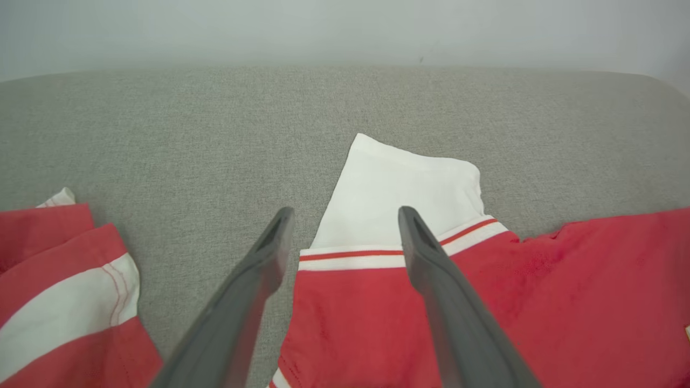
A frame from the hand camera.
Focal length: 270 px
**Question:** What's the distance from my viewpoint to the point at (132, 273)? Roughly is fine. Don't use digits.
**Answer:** One hundred sixty-one millimetres

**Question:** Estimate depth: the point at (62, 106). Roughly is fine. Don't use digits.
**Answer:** Two hundred forty millimetres

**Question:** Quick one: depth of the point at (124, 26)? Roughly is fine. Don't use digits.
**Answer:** Three hundred fifty-two millimetres

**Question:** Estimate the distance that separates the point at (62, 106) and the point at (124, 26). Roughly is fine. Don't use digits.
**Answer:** One hundred eighty-seven millimetres

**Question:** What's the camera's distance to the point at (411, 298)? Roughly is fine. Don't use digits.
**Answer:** One hundred seventy millimetres

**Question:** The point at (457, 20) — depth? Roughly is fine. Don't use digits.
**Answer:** Four hundred fifteen millimetres

